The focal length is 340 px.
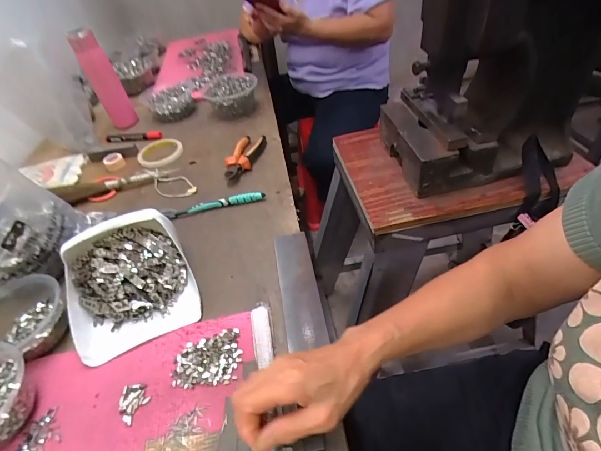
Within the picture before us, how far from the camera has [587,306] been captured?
0.27 metres

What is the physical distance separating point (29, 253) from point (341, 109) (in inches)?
43.90

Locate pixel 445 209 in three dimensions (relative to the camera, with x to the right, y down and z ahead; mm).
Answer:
(241, -26, 573)

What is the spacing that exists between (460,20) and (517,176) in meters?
0.28

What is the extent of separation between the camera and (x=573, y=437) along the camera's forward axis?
268 millimetres

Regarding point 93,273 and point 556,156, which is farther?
point 556,156

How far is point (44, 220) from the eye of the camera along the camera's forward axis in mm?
510

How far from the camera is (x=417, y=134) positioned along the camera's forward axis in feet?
1.98

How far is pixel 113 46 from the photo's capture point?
4.006 feet

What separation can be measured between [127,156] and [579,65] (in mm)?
855

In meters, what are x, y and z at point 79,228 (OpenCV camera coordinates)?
(-0.353, 0.005, 0.549)

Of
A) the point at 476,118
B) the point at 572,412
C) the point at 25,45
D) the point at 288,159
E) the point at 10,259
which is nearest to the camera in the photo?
the point at 572,412

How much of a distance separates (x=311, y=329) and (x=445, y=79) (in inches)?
17.17

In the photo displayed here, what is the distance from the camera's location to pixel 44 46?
71.5cm

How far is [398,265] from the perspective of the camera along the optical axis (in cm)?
64.3

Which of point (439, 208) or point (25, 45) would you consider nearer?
point (439, 208)

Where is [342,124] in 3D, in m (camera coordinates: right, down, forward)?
(0.174, -0.415, 1.407)

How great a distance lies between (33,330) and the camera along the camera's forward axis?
45.6 centimetres

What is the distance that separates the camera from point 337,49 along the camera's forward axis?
1.07 meters

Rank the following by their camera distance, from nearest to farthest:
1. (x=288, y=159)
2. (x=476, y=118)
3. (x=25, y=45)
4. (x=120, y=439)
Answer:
(x=120, y=439) < (x=476, y=118) < (x=25, y=45) < (x=288, y=159)

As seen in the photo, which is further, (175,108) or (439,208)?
(175,108)

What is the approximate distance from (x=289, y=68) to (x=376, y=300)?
0.97 m

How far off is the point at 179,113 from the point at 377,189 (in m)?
0.54
